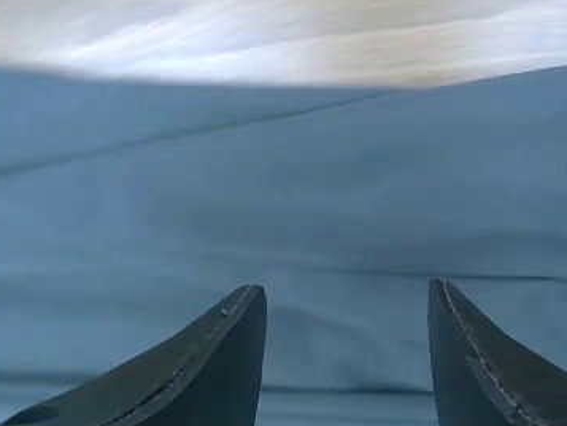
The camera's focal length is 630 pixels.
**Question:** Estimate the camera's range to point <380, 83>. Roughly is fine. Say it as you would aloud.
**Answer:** Twenty-one centimetres.

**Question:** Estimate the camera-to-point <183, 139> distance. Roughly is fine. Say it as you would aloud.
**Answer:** Twenty-three centimetres.

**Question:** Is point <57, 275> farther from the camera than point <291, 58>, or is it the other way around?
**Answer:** Point <57, 275>.

